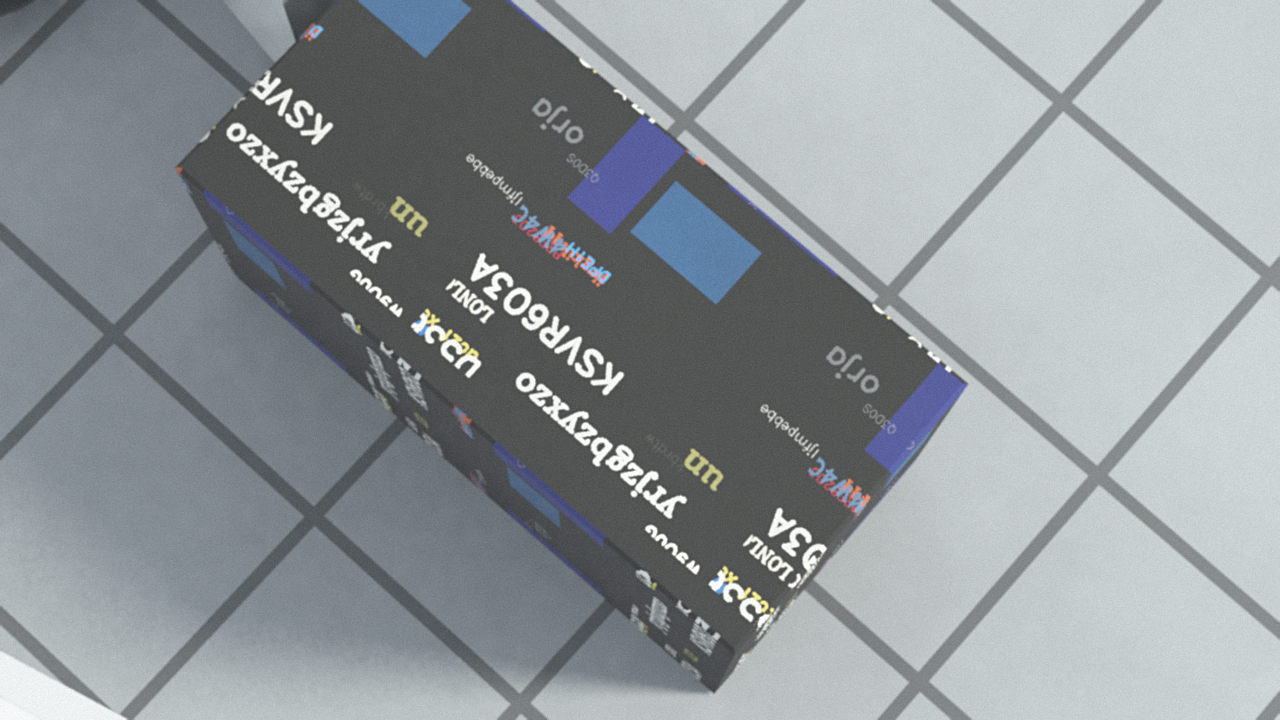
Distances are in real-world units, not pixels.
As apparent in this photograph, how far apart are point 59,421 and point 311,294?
88 mm

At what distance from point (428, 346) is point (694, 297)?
46 millimetres

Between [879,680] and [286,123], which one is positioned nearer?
[286,123]

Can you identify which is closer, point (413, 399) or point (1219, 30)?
point (413, 399)

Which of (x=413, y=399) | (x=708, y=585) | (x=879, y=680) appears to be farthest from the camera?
(x=879, y=680)

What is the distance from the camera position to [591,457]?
43.0 cm

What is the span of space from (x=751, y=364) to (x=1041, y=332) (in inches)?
4.00

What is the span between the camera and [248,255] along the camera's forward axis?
1.529 feet

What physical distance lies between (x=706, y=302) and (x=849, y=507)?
4.3cm

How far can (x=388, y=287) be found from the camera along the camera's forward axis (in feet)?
1.429

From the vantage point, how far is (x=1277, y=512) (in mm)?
506

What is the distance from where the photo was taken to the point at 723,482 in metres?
0.429

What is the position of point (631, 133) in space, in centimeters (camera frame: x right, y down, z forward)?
(-0.1, -4.0, 44.2)

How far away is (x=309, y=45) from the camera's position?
445 mm

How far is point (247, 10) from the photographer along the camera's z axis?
50.3 centimetres

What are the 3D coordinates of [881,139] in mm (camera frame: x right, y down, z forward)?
(50, -45, 522)

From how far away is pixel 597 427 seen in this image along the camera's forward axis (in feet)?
1.413
